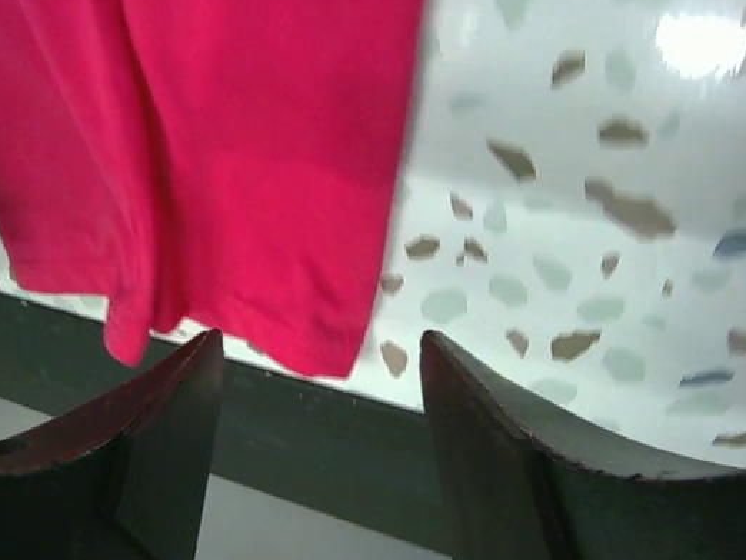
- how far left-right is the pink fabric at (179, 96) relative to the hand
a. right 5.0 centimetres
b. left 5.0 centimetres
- b
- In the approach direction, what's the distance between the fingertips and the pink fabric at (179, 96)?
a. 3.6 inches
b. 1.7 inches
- a
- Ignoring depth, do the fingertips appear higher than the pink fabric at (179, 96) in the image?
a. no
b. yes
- a
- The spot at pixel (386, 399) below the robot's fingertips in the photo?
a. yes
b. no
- a
